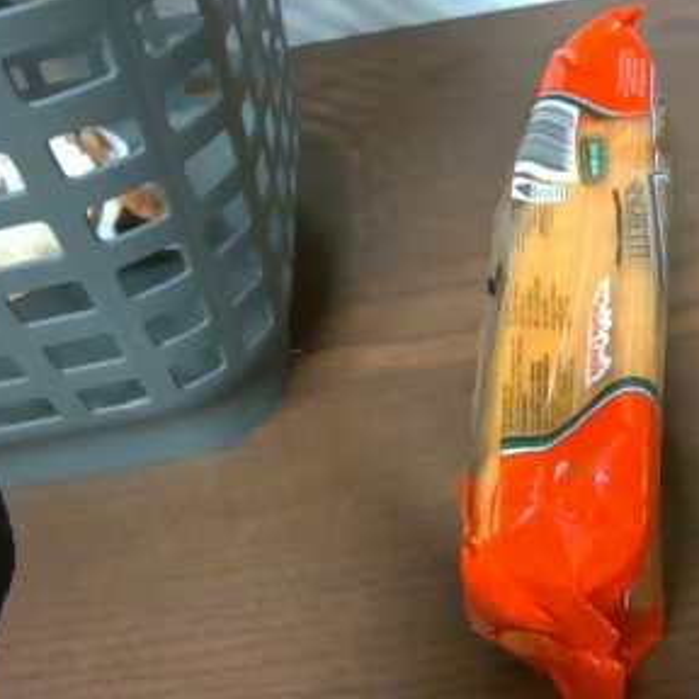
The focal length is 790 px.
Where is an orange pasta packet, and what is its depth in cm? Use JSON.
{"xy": [559, 489], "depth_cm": 19.8}
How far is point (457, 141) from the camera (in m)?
0.45
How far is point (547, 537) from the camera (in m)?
0.18
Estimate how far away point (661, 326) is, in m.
0.25
